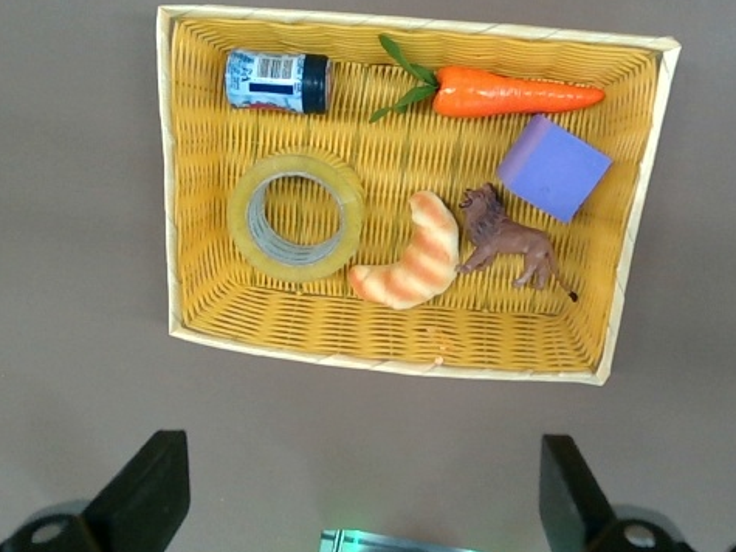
Compared with the jaws, the tape is off to the left.
The yellow basket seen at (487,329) lies to the gripper's right.
Relative to the camera, the tape sits at a depth of 20.6 inches.
